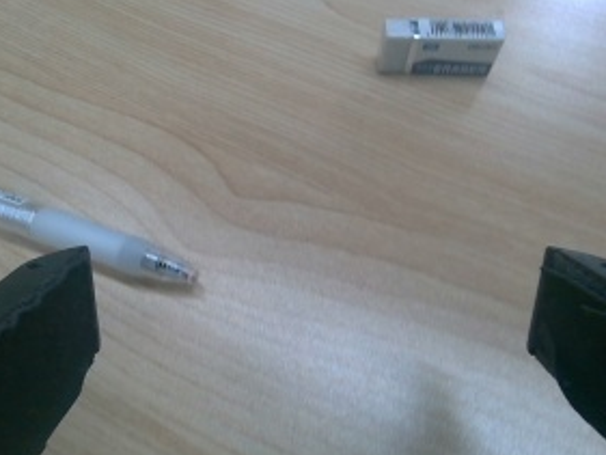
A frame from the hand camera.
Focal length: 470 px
Say the depth of the white pen at (9, 208). (in cm)

Around 14.3 cm.

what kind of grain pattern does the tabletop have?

wood

Is the eraser at (443, 46) or the spot at pixel (428, 354) the nearer one?

The spot at pixel (428, 354) is closer to the camera.

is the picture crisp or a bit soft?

a bit soft and grainy

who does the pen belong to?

can't tell from the photo

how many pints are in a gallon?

eight pints

